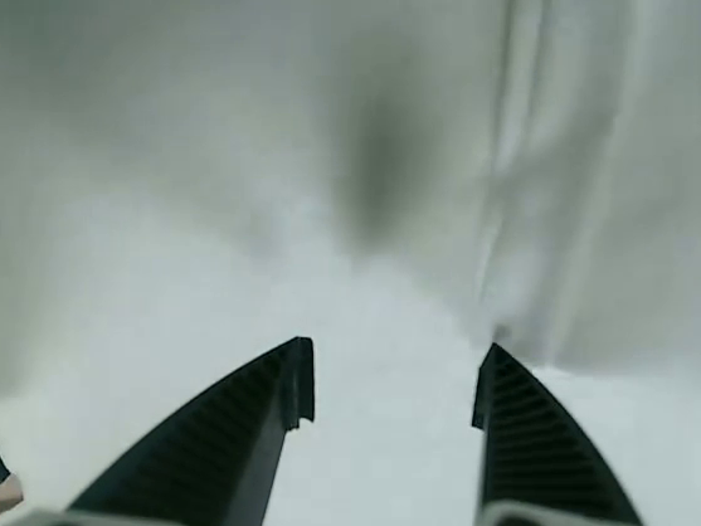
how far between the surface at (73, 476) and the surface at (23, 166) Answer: 10.9 centimeters
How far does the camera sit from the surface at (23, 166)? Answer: 14.0 centimeters
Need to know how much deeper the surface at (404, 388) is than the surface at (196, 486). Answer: 6.5 centimeters
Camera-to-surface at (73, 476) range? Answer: 19.0 centimeters
